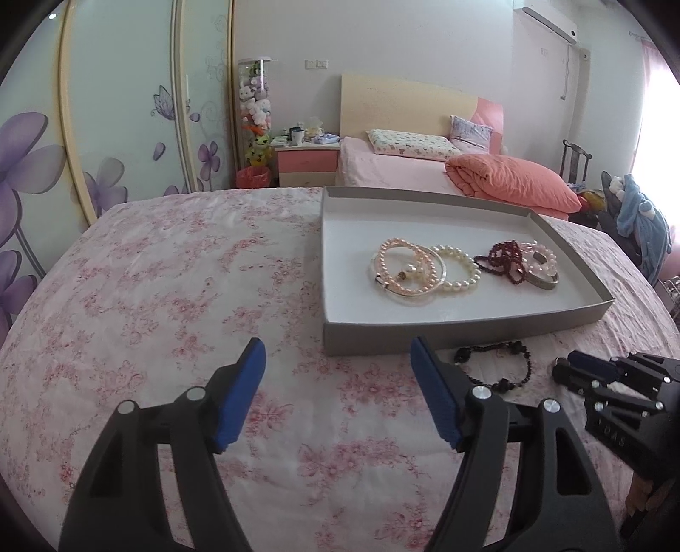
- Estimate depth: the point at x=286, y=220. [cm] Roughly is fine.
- 31cm.
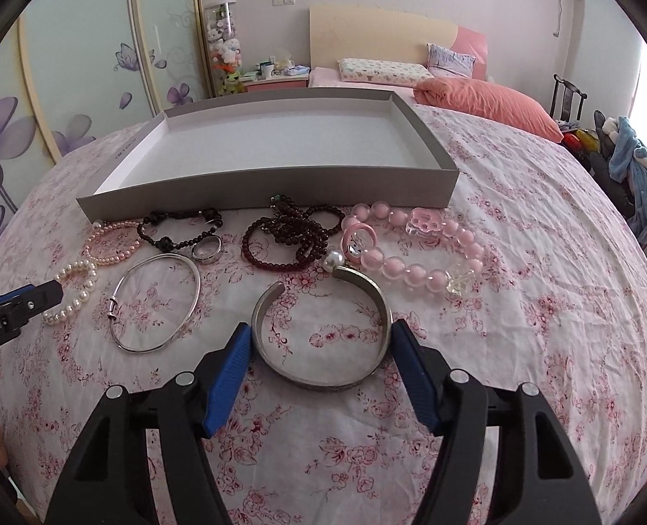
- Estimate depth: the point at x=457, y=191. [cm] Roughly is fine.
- 20cm.
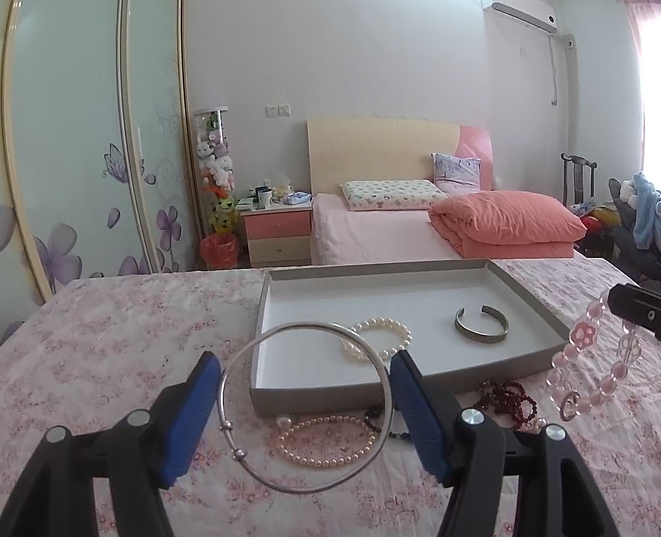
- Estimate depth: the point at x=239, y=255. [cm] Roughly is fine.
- 217cm.
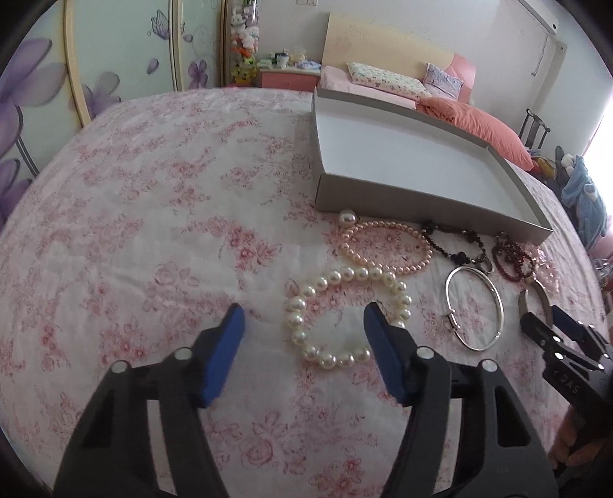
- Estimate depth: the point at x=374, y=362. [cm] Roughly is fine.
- 12cm.
